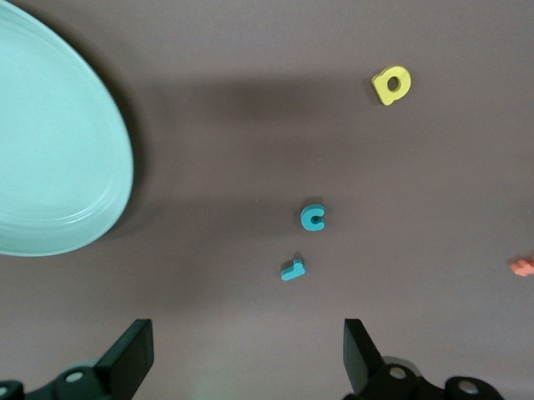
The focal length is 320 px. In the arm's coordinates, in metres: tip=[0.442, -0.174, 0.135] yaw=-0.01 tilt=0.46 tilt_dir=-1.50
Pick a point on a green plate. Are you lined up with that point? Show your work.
Green plate: at (68, 162)
Going straight down, the gripper lands at: (250, 191)
Gap right in the image ≈ -0.144 m
Gap up in the image ≈ 0.037 m
Image right, in the arm's axes = (cos(yaw), sin(yaw)) = (cos(-0.01), sin(-0.01)) = (1.000, -0.010)
Image up, in the arm's axes = (-sin(yaw), cos(yaw)) = (0.010, 1.000)
Move = gap right × image right + gap up × image up = -0.144 × (1.000, -0.010) + 0.037 × (0.010, 1.000) = (-0.144, 0.038) m
Goal = tip + move = (0.442, -0.174) + (-0.144, 0.038) = (0.298, -0.136) m
Distance to move = √((-0.144)² + 0.038²) = 0.149 m
Lined up (within 0.02 m)? 0.149 ≥ 0.02, so no
